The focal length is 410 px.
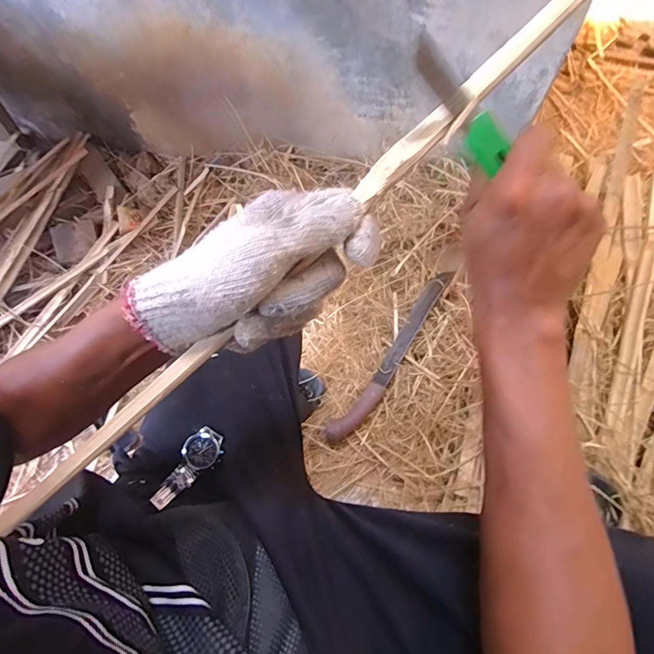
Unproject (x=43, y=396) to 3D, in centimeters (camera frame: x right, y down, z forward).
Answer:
(-20.4, 5.0, 29.8)

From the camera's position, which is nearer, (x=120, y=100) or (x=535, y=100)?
(x=535, y=100)

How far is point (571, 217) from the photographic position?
232 mm

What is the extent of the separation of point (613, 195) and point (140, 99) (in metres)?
1.065

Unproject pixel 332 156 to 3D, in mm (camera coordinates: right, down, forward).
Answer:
(14, -409, 993)

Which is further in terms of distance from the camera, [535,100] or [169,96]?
[169,96]

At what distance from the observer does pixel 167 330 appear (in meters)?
0.247

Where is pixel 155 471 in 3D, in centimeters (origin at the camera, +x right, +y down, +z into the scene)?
(-19.0, 16.0, 45.9)

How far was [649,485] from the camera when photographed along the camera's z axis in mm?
649

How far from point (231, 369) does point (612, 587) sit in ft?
1.195

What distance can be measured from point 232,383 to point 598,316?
0.660 meters

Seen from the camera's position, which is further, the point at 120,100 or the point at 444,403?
the point at 120,100

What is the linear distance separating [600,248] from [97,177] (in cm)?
118.1

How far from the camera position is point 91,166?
108.8 cm

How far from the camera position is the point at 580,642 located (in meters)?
0.205

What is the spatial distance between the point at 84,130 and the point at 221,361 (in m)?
1.047

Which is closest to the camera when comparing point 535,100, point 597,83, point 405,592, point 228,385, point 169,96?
point 405,592

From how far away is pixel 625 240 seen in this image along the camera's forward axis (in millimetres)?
766

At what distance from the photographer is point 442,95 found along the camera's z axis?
8.71 inches

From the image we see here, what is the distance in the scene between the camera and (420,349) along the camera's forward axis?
80.0 centimetres

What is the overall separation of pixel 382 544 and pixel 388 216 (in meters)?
0.733

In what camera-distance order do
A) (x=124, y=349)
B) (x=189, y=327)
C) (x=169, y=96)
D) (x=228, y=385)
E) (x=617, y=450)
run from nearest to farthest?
(x=189, y=327) → (x=124, y=349) → (x=228, y=385) → (x=617, y=450) → (x=169, y=96)

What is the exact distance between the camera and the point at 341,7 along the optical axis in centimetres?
69.7
